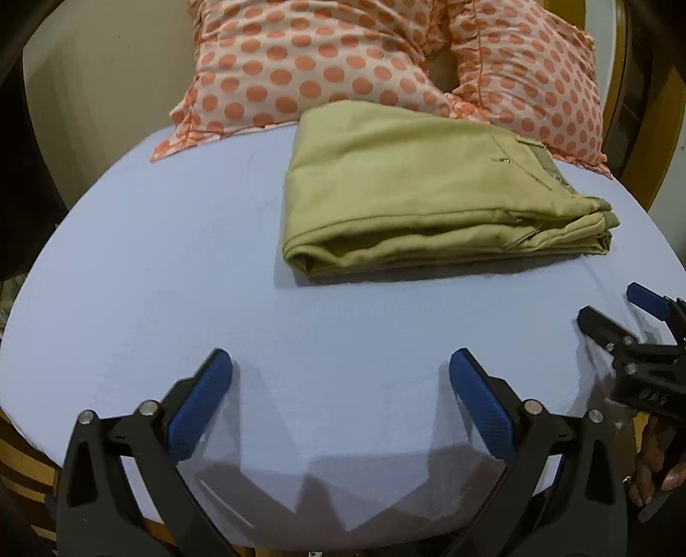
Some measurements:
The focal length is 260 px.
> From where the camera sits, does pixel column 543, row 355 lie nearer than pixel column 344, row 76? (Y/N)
Y
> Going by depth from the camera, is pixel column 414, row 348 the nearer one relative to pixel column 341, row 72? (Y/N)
Y
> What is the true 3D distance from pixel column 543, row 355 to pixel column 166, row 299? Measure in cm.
22.9 centimetres
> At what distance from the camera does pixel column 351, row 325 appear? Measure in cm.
13.2 centimetres
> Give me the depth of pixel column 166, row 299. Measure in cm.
13.8 centimetres
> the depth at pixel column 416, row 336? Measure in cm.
12.8 centimetres
